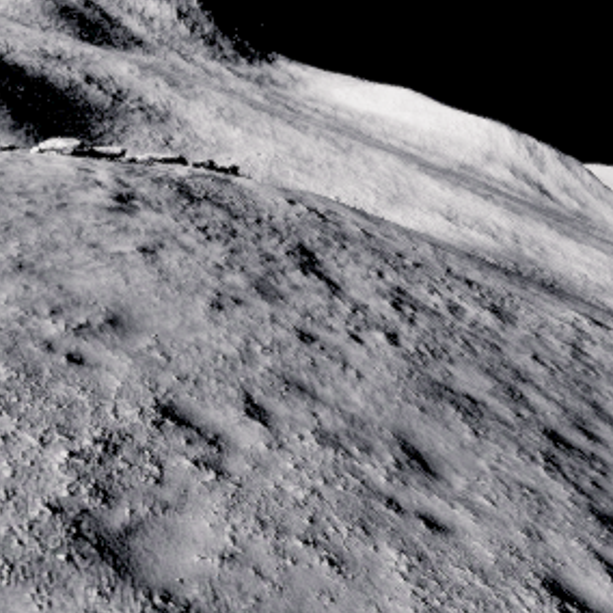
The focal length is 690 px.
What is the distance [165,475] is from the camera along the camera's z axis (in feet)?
19.9

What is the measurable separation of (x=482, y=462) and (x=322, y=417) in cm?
206

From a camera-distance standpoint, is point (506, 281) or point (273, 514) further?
point (506, 281)

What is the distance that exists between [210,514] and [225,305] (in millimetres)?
5656

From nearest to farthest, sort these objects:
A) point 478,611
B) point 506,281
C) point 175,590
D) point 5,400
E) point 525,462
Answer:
1. point 175,590
2. point 478,611
3. point 5,400
4. point 525,462
5. point 506,281

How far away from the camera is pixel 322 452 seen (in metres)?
7.34

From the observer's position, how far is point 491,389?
36.9 ft

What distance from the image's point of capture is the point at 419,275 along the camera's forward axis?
19201 mm

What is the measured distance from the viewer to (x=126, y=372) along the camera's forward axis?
305 inches

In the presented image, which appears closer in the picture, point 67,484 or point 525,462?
point 67,484

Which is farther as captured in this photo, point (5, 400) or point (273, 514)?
point (5, 400)

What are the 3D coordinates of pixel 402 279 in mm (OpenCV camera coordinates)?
(2550, -690, 17786)

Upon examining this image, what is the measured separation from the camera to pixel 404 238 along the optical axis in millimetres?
25589

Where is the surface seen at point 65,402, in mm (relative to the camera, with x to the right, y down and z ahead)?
(-2243, 912, 6741)

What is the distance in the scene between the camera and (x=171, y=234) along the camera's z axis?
14.5m

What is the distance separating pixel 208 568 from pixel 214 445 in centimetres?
181

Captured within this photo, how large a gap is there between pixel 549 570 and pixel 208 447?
11.4 feet

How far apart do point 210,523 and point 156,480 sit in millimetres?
666

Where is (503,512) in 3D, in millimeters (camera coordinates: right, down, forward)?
(2139, 2217, 7258)

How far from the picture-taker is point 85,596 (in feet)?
14.8

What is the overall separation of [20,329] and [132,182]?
11.4m

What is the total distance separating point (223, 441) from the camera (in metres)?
6.93

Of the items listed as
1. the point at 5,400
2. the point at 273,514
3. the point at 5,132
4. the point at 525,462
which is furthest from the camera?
the point at 5,132
